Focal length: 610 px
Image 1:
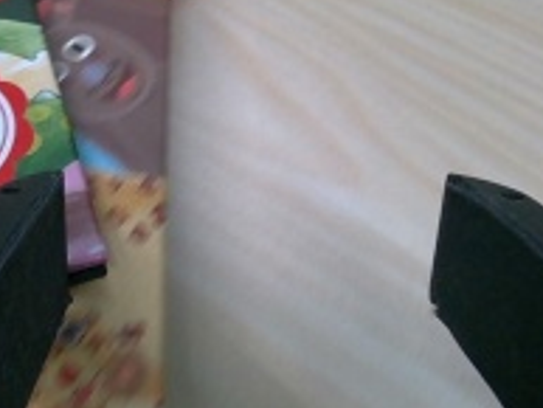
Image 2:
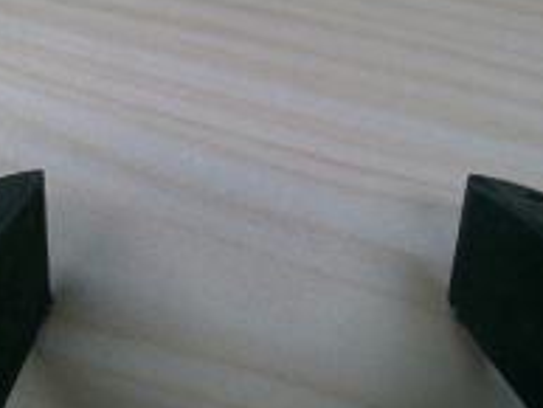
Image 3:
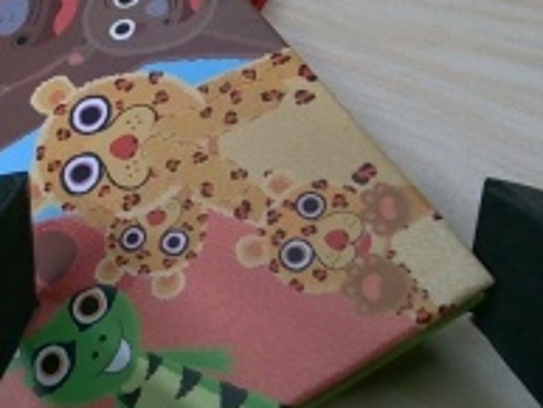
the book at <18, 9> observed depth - 0.140 meters
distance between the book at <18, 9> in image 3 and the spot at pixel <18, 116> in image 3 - 0.039 meters
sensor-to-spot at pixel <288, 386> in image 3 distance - 0.084 meters
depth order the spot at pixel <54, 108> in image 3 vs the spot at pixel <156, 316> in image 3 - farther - the spot at pixel <54, 108> in image 3
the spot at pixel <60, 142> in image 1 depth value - 0.119 meters
